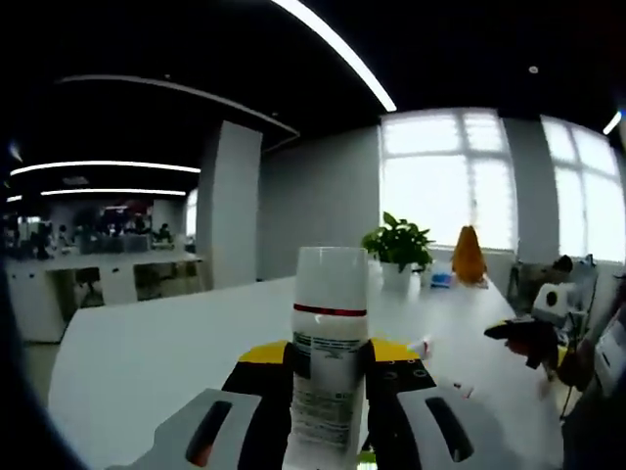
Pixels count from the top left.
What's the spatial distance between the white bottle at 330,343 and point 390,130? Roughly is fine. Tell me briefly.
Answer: Roughly 3.0 m in a straight line.
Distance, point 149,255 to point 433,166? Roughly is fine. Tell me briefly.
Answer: Approximately 3.8 m.
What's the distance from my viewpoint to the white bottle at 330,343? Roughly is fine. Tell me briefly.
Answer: It's roughly 0.1 m from the lens.
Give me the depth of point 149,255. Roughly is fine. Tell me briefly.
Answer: Close to 2.0 m.
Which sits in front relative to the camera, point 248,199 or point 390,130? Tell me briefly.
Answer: Point 390,130 is in front.
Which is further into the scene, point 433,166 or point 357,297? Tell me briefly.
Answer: That's point 433,166.
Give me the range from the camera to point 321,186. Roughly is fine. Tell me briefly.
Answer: Somewhere near 3.1 m.
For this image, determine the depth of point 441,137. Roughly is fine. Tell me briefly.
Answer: Roughly 2.1 m from the viewpoint.
